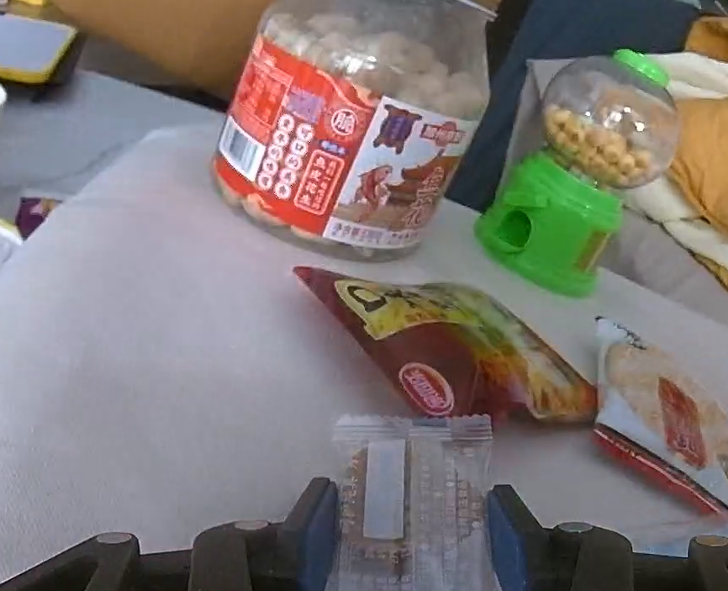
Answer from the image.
Q1. Of the point at [371, 111] and the point at [80, 386], which lies nearer to the camera?
A1. Pretty sure it's the point at [80, 386].

Q2. Let me know the depth of the point at [547, 179].
A2. Maybe 34.9 centimetres.

Q3. Tell me the distance from the viewpoint to the point at [156, 243].
A3. Somewhere near 23.9 centimetres.

Q4. Which object lies further away from the lens, the point at [52, 361] or the point at [50, 174]?
A4. The point at [50, 174] is more distant.

Q5. What depth does the camera see the point at [624, 457] at?
A5. Around 23.0 centimetres.

Q6. Now find how far the point at [624, 457] is from the point at [52, 361].
A6. Around 21.0 centimetres.

Q7. Not the pixel distance, the real one: how far is the point at [547, 179] from the point at [50, 174]?
A7. roughly 40.4 centimetres

